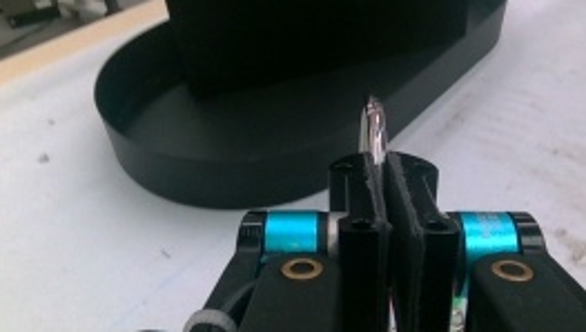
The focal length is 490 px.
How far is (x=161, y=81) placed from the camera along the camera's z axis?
0.307 m

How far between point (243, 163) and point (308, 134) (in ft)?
0.218

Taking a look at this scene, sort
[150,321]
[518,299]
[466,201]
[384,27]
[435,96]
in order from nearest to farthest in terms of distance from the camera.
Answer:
[518,299] → [150,321] → [466,201] → [435,96] → [384,27]

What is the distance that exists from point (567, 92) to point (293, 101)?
16.3cm

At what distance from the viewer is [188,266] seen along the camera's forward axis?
7.97 inches

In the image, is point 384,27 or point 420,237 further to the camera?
point 384,27

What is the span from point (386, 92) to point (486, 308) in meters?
0.234

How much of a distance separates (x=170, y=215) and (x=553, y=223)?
171 mm

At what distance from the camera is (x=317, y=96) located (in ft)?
0.948

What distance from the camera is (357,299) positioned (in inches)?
3.15

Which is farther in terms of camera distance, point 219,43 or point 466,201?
point 219,43

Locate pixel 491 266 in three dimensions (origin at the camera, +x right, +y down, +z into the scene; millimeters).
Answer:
(30, 15, 71)

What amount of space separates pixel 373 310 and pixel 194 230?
148 millimetres

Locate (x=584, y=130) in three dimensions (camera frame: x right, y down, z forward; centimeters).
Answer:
(15.7, -1.9, 24.7)

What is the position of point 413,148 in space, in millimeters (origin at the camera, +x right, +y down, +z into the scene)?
(63, -9, 247)

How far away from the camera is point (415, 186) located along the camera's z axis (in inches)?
3.71

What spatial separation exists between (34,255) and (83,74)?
0.495 feet

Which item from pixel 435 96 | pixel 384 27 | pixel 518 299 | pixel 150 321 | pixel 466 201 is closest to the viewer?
pixel 518 299

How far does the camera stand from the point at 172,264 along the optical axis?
0.669 feet

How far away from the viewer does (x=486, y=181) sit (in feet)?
0.737

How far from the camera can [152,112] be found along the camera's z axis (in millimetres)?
289

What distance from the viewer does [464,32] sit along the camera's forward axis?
1.070 ft

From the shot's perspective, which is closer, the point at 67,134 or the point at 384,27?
the point at 67,134
